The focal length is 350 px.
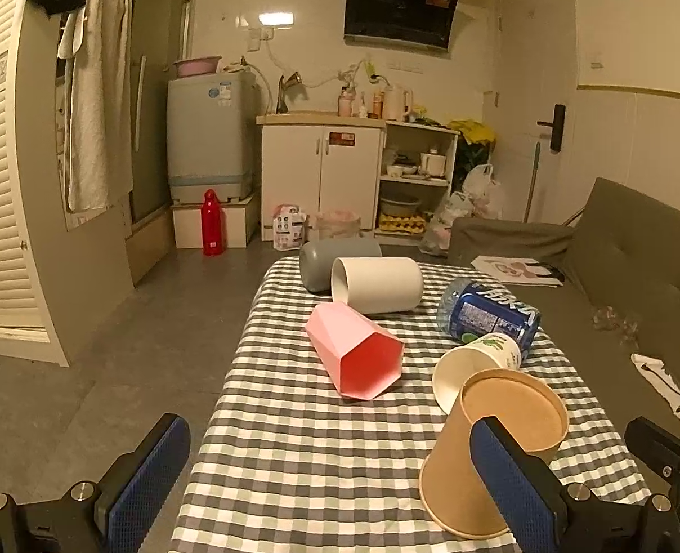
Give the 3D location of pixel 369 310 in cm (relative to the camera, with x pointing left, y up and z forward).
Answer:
(-3.5, -3.9, 40.4)

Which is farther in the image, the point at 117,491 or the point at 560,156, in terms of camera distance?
the point at 560,156

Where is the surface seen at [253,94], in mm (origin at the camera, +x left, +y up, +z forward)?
(533, 1181, 1953)

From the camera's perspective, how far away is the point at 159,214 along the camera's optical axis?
177.3 cm

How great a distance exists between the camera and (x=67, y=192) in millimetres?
914

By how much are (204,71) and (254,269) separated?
4.104 feet

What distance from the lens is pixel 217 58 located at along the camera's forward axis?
170.4 cm

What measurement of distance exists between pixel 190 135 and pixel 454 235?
1508mm

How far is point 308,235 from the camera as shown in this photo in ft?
6.967

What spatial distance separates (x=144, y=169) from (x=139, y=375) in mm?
1171

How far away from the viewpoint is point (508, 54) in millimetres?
1765

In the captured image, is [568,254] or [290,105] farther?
[290,105]

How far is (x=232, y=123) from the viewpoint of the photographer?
1734 mm

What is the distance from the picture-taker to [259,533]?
16.5 centimetres

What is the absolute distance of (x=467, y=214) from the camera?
2.041 m

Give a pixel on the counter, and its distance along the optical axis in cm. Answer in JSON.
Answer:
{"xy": [320, 498], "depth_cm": 19.3}

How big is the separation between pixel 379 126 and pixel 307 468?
6.490 ft

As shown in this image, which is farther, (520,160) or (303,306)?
(520,160)
